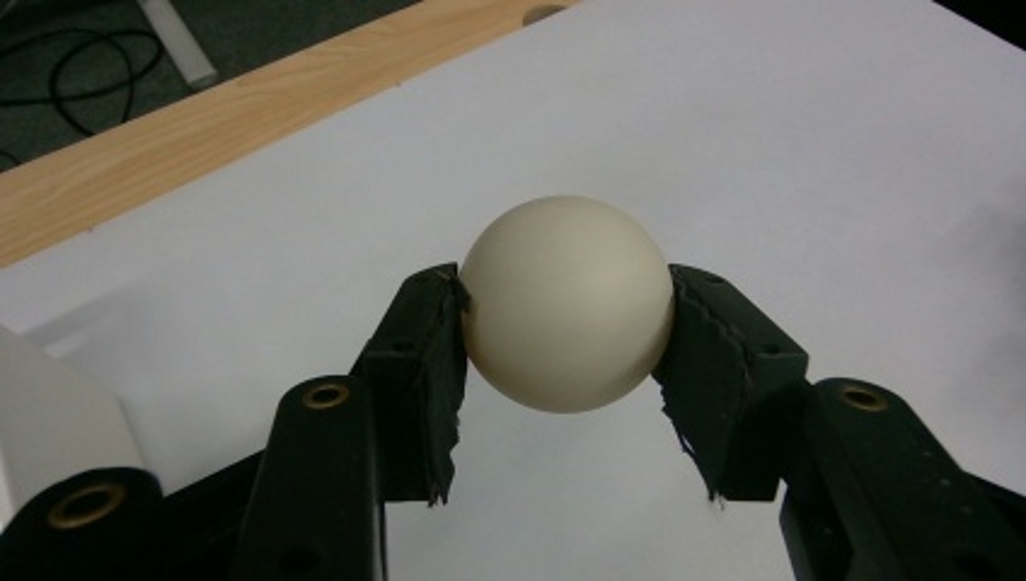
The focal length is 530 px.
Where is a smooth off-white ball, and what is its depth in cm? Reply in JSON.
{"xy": [565, 274], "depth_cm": 8.6}
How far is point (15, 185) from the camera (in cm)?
32.5
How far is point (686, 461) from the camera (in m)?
0.238
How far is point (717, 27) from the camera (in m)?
0.395
